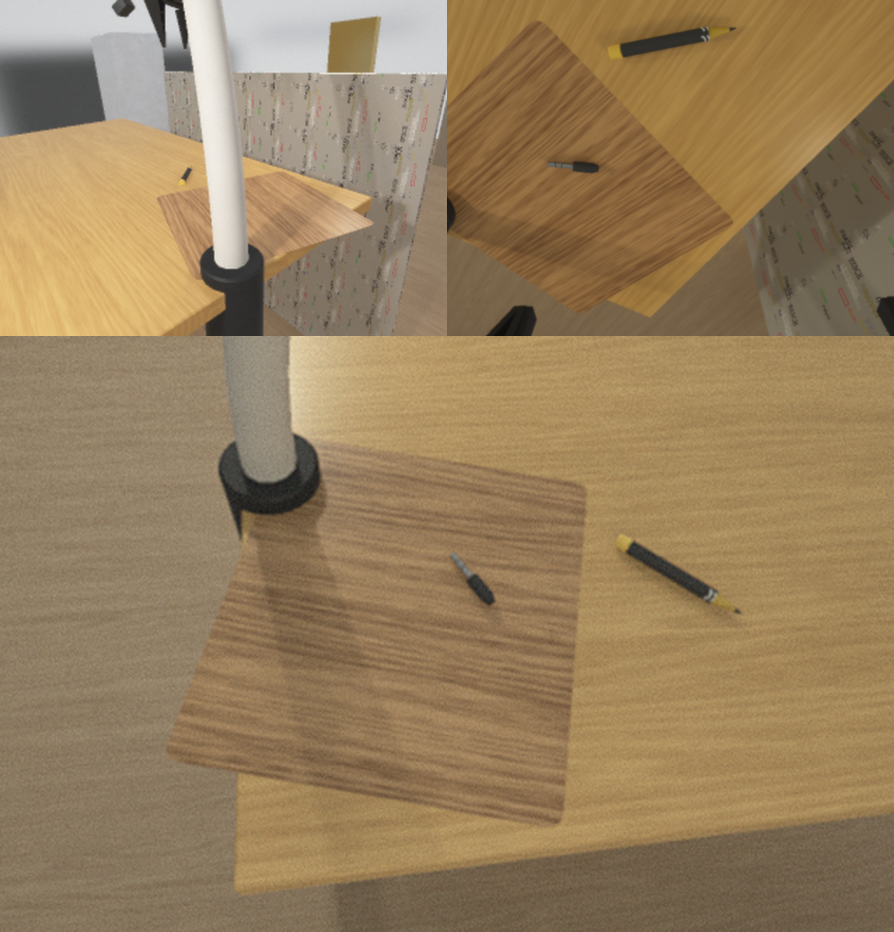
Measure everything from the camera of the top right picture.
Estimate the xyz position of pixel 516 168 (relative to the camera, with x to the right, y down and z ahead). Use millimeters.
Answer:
(-181, 0, 461)

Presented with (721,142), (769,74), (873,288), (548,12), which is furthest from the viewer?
(873,288)

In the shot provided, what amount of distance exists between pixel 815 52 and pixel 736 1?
9.5 centimetres

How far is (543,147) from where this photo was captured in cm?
44.7

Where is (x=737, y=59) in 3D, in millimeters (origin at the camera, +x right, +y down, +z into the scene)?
(67, -108, 392)

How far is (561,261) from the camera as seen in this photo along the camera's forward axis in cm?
54.8

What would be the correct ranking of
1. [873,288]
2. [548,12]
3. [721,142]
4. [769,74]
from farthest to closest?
1. [873,288]
2. [721,142]
3. [769,74]
4. [548,12]

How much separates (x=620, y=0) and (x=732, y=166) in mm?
217

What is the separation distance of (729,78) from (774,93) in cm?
5.2

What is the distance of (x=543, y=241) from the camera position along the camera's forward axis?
20.70 inches

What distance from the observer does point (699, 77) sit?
0.402m

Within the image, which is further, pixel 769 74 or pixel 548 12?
pixel 769 74

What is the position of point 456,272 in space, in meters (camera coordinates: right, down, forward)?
(-1.012, 0.493, 1.865)

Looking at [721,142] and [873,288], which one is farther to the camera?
[873,288]

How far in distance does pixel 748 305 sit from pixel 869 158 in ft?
4.698

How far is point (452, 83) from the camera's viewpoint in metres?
0.405

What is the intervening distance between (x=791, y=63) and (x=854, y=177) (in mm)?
476

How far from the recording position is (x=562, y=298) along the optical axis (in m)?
0.590

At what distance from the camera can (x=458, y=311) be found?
202.1 cm

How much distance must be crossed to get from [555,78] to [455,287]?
1904 mm

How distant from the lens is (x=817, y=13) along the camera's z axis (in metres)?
0.368

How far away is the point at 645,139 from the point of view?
1.448 feet

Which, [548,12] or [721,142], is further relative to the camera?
[721,142]
